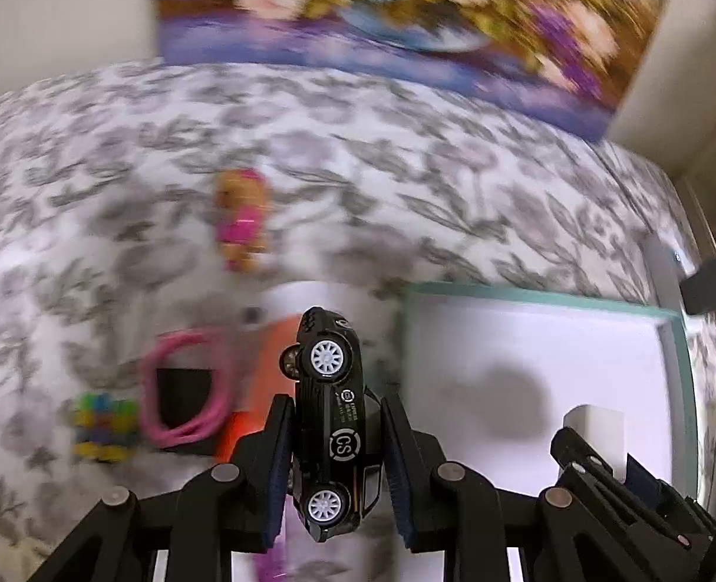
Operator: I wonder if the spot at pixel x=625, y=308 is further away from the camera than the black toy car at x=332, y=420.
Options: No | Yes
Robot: Yes
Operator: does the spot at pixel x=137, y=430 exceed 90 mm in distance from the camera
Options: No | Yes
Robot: Yes
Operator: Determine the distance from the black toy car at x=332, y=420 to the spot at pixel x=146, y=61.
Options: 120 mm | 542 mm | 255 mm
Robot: 542 mm
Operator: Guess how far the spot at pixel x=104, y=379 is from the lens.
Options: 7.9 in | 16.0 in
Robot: 7.9 in
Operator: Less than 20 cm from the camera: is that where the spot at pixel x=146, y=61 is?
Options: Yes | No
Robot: No
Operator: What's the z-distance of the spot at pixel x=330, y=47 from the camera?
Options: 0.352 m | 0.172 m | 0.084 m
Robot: 0.352 m
